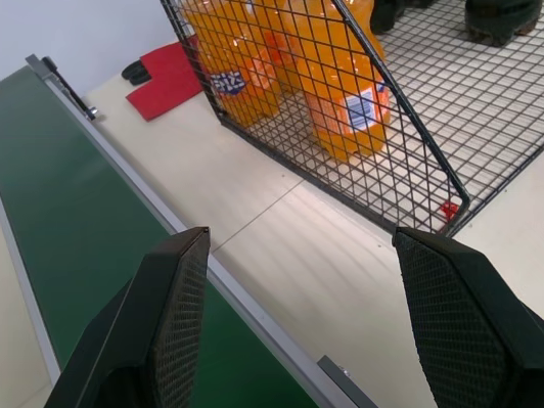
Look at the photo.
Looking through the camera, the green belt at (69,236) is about 23 cm away.
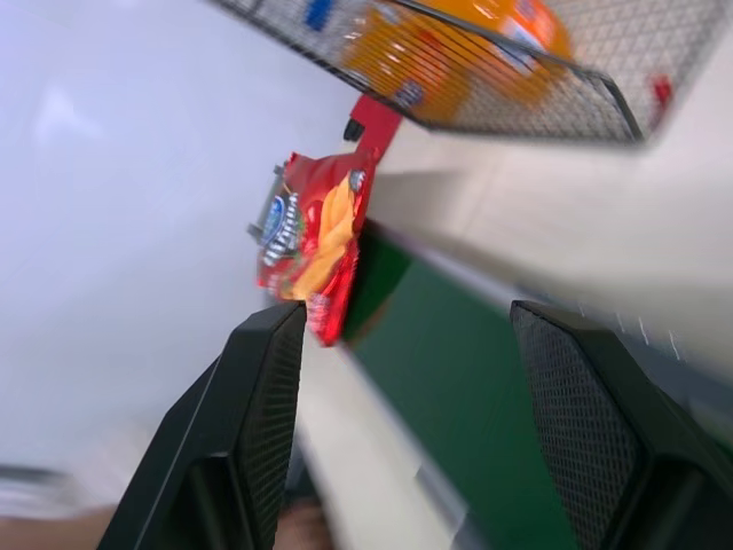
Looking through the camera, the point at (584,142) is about 28 cm away.
